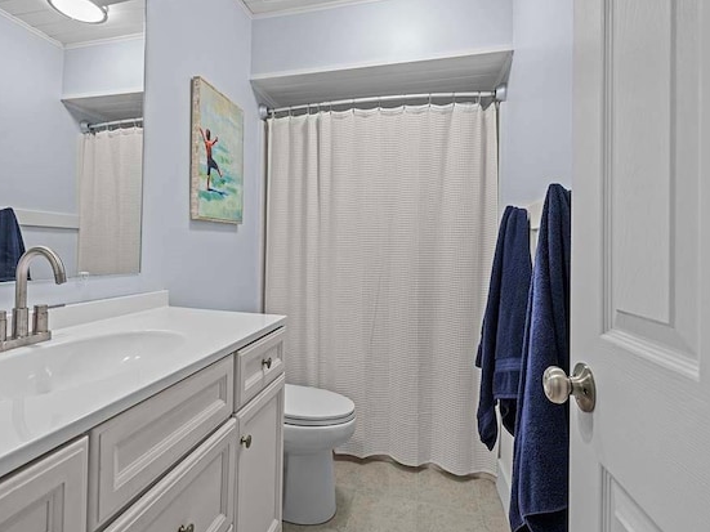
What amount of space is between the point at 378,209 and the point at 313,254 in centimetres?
43

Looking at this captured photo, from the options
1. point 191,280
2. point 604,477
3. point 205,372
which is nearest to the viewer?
point 604,477

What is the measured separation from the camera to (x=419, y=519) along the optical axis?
67.9 inches

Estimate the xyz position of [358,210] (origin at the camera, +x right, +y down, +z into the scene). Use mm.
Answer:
(17, -299, 2221)

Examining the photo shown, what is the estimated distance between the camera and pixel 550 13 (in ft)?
4.27

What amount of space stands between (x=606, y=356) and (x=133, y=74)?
5.01 ft

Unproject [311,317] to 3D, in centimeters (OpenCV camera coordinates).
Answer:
(-25, 29, 227)

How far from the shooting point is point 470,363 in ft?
6.84

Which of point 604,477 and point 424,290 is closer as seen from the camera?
point 604,477

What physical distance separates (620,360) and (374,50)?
1.93 m

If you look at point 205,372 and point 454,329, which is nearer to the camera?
point 205,372

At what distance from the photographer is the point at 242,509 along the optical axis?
1.05 m

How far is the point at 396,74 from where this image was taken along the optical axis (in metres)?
2.14

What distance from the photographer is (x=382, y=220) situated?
220 centimetres

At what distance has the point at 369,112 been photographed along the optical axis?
2.21 meters

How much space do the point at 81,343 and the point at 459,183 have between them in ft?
5.75

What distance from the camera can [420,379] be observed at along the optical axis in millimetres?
2154

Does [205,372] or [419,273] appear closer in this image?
[205,372]

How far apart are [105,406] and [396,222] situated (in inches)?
69.3

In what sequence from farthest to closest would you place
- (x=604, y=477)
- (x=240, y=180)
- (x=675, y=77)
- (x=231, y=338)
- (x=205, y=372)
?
(x=240, y=180) → (x=231, y=338) → (x=205, y=372) → (x=604, y=477) → (x=675, y=77)

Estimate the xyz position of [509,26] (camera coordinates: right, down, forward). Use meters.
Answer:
(0.70, -1.10, 1.92)

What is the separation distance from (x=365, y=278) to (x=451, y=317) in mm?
487

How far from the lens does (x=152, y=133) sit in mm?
1432
